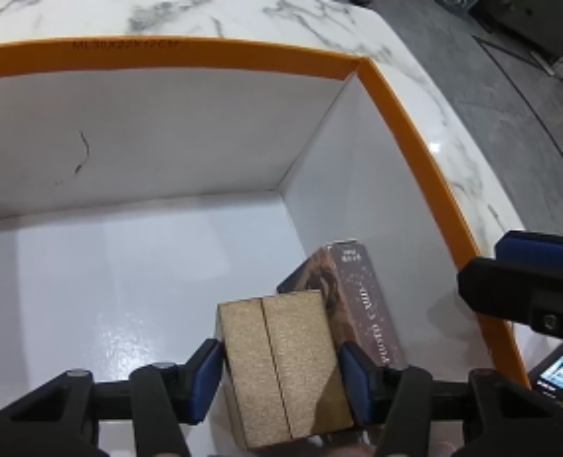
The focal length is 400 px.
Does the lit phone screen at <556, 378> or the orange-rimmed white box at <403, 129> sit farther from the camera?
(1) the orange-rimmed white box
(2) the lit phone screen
(2) the lit phone screen
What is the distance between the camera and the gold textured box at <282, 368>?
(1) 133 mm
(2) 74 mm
(1) 133 mm
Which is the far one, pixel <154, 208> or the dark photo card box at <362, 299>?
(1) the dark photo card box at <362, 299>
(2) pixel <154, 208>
(2) pixel <154, 208>
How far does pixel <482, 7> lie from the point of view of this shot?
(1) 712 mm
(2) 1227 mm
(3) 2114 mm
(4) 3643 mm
(3) 2114 mm
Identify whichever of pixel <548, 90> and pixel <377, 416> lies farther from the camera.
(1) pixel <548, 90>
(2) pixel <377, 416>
(1) pixel <548, 90>
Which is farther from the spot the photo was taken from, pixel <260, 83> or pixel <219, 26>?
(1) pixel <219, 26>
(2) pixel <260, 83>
(1) pixel <219, 26>
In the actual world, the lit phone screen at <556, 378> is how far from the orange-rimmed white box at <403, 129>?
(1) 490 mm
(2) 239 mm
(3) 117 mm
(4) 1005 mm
(2) 239 mm
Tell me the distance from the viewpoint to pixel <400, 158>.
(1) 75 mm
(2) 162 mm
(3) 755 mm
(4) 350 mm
(2) 162 mm
